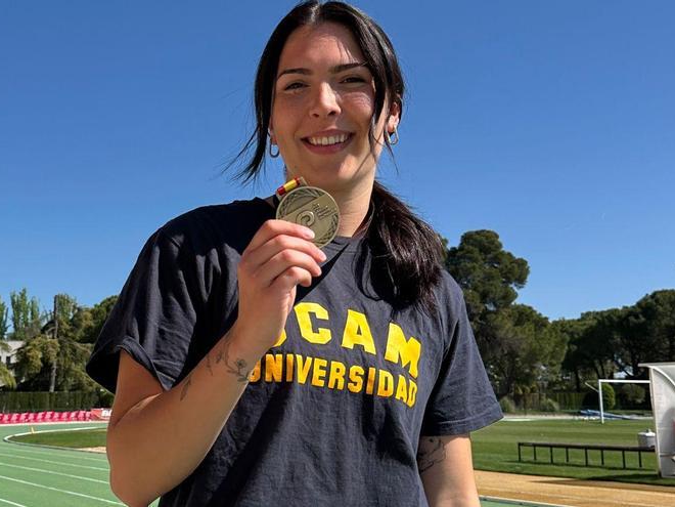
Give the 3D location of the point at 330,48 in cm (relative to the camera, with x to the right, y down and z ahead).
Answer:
(-1, -44, 170)

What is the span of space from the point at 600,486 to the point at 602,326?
6706 cm

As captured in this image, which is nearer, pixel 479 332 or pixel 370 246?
pixel 370 246

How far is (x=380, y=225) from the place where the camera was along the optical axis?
1.92 m

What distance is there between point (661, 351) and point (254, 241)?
79999 millimetres

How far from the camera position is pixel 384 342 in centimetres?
165

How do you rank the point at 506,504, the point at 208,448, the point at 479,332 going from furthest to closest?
the point at 479,332 > the point at 506,504 > the point at 208,448

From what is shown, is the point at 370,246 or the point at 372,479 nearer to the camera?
the point at 372,479

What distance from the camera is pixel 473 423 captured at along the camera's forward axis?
190 centimetres

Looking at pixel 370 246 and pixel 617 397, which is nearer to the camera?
pixel 370 246

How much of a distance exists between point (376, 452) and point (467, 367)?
1.52 feet

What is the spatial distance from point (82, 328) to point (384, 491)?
237 feet

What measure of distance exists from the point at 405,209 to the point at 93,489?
14.5m

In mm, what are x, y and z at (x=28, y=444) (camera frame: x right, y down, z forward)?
(-10847, 6668, 27816)

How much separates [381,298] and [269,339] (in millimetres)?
509

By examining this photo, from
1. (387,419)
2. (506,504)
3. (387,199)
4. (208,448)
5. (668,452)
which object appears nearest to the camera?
(208,448)

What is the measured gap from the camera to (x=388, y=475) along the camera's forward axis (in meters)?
1.58

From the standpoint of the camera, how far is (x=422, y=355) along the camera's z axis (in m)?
1.77

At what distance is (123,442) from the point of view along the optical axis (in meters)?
1.39

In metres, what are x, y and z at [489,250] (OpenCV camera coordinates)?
(13.51, -0.28, 71.12)

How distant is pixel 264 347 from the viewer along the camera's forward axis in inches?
51.2

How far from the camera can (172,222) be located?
1615 millimetres

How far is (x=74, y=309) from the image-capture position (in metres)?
69.3
